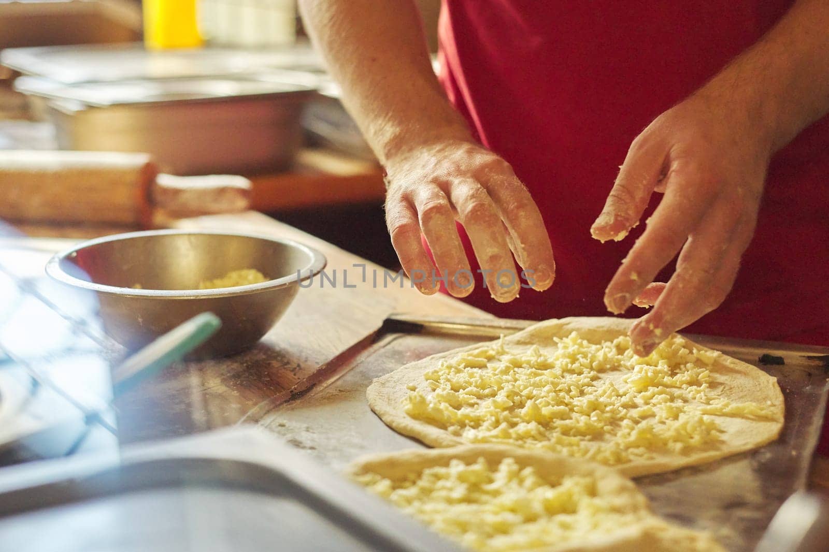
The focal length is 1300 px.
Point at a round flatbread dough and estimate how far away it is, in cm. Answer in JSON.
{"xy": [585, 397], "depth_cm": 86.7}
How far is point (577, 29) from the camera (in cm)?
104.6
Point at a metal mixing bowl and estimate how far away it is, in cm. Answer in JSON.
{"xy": [181, 282], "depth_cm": 102.3}
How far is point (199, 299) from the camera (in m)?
0.88
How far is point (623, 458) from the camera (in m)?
0.78
